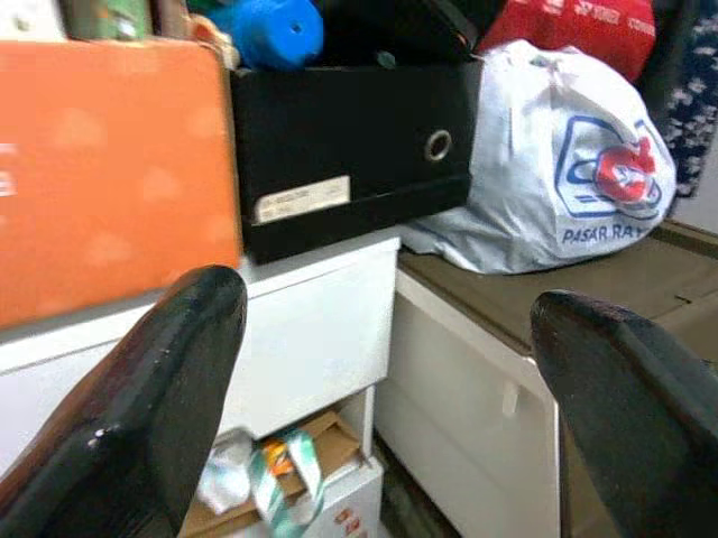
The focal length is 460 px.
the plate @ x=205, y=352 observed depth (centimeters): plate not visible
the spot at x=626, y=453 distance from viewpoint (centimeters): 7
